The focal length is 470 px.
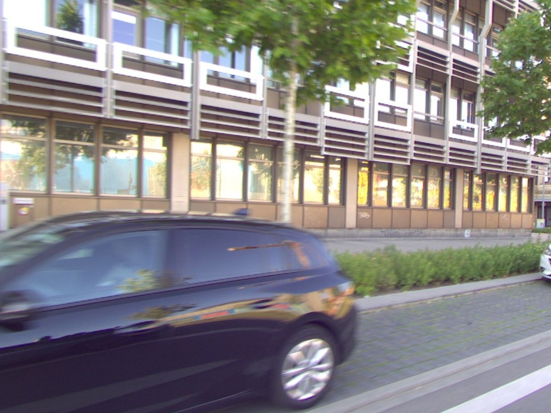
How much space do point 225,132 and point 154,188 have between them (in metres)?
2.88

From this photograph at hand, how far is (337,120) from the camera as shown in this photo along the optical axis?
58.9 ft

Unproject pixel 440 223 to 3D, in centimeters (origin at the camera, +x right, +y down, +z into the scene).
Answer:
(822, 80, 2302)

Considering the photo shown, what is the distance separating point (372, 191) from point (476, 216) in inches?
304

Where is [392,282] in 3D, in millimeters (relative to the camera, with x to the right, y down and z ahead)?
(2078, 1292, 8224)

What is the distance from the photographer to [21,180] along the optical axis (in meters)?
13.6

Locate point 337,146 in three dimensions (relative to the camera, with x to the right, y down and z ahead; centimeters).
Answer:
(237, -218, 1792)

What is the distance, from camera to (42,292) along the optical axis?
398 cm

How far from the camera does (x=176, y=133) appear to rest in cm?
1573

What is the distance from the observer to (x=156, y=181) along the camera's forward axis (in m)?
17.6

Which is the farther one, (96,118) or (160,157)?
(160,157)

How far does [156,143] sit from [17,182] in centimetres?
505

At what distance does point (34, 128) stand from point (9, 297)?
14095 mm

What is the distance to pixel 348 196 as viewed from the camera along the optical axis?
64.7ft

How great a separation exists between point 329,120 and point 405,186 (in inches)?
253

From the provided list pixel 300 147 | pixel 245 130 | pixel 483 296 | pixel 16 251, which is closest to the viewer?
pixel 16 251

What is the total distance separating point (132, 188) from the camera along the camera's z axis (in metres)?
15.2

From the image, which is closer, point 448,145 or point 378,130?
point 378,130

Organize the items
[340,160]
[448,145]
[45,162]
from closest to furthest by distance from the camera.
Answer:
[45,162], [340,160], [448,145]

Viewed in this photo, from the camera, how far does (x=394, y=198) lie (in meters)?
21.7

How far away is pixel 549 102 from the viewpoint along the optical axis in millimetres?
13391

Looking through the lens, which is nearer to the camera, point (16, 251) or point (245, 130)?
point (16, 251)

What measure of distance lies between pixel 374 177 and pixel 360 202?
1427mm
